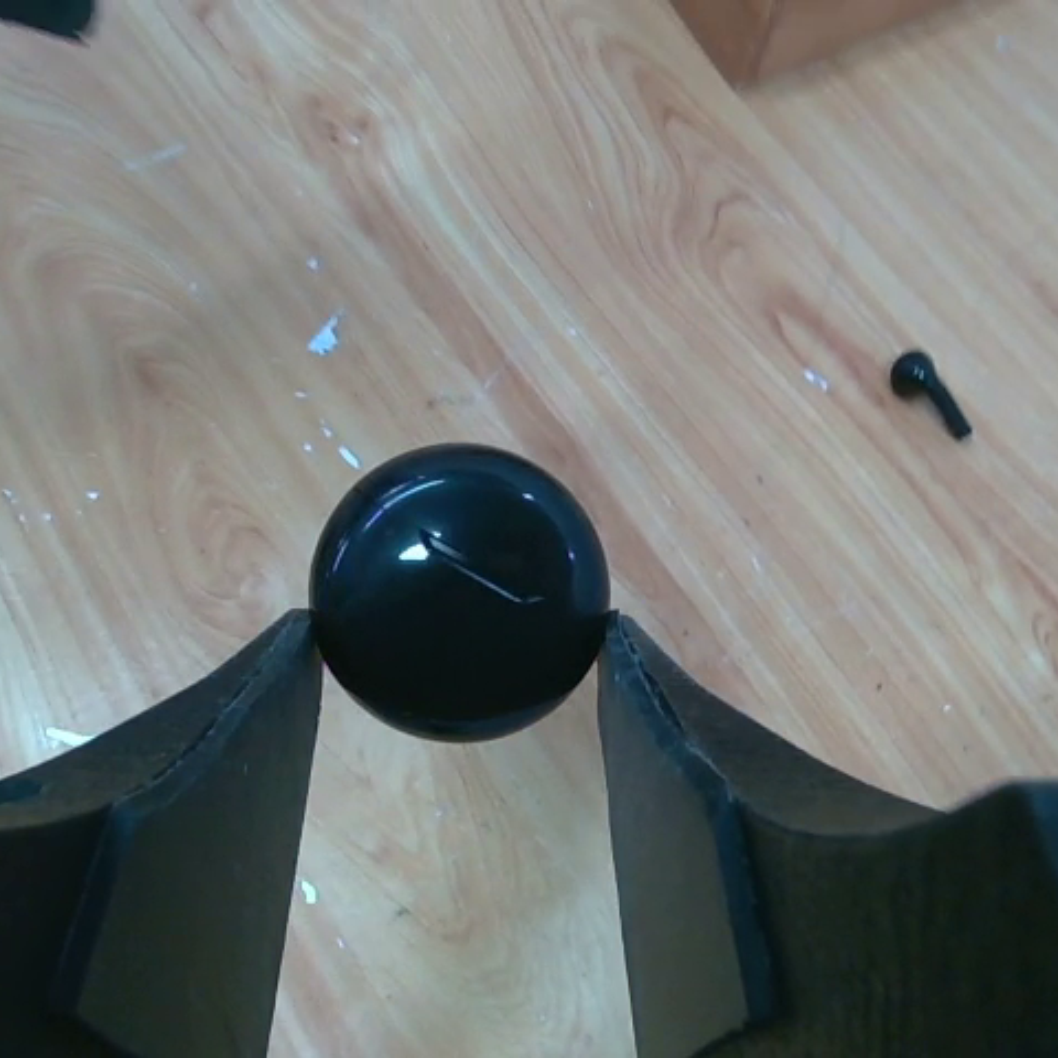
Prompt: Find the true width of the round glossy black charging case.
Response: Roughly 47 mm

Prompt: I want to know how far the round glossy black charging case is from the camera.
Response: Roughly 132 mm

